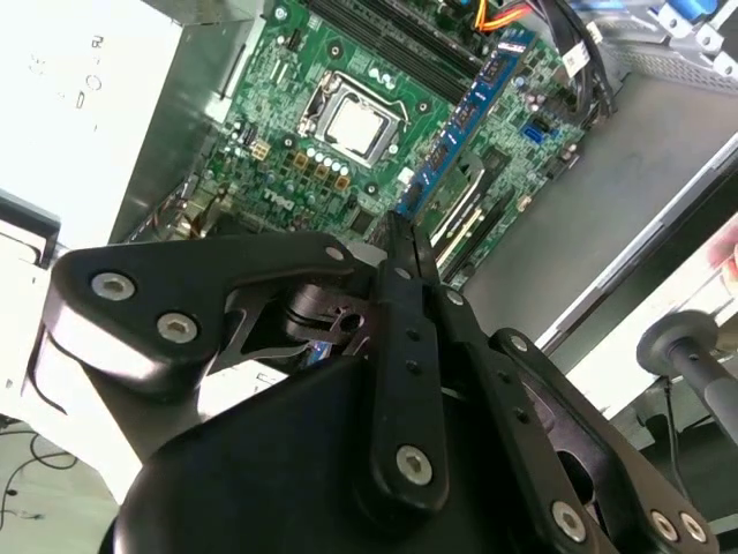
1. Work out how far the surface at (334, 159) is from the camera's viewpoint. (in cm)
35.9
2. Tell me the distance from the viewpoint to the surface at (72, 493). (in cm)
171.2
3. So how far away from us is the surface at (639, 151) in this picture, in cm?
29.4
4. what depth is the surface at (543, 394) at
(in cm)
11.0
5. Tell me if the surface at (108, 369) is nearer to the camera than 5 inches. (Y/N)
Y
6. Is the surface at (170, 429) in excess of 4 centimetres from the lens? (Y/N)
Y
